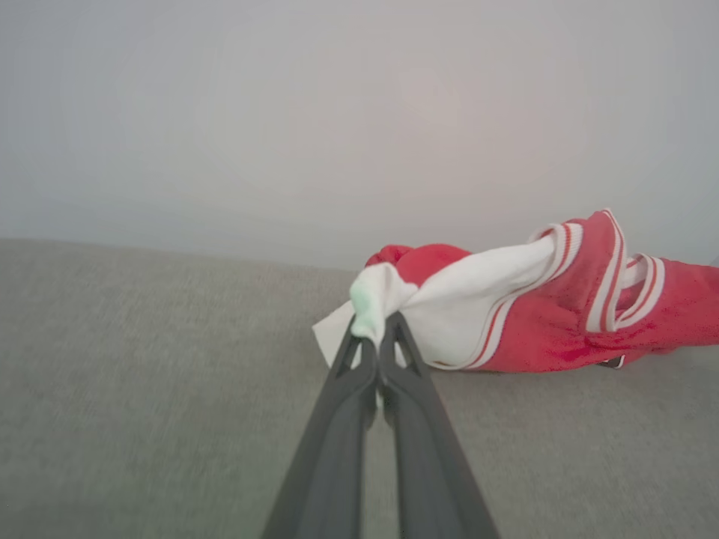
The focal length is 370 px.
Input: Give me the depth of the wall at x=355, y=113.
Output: 35.6 centimeters
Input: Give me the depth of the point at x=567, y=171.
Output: 40.9 centimeters
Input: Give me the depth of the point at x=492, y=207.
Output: 44.5 centimeters
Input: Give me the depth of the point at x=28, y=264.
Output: 25.0 centimeters
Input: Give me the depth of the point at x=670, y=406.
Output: 25.4 centimeters
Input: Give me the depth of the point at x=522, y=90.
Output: 34.2 centimeters
